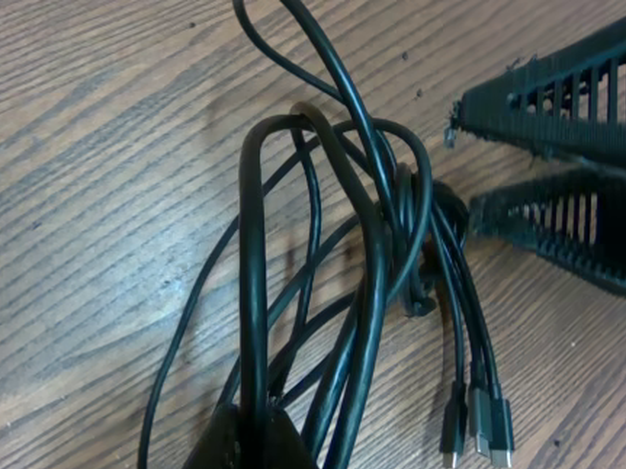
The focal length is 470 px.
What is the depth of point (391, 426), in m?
0.236
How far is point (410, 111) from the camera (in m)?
0.279
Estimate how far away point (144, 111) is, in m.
0.249
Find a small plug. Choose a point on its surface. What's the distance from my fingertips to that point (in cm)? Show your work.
Where the fingertips would meet: pixel (253, 429), depth: about 9.5 cm
Small plug: pixel (455, 408), depth: about 23.8 cm
Ahead = object depth - fingertip depth = 23.8 - 9.5 = 14.3 cm
Right of the fingertips: about 10.0 cm
Down from the fingertips: about 4.0 cm
Straight-line distance = sqrt(ahead^2 + right^2 + down^2) = sqrt(14.3^2 + 10.0^2 + 4.0^2) = 17.9 cm
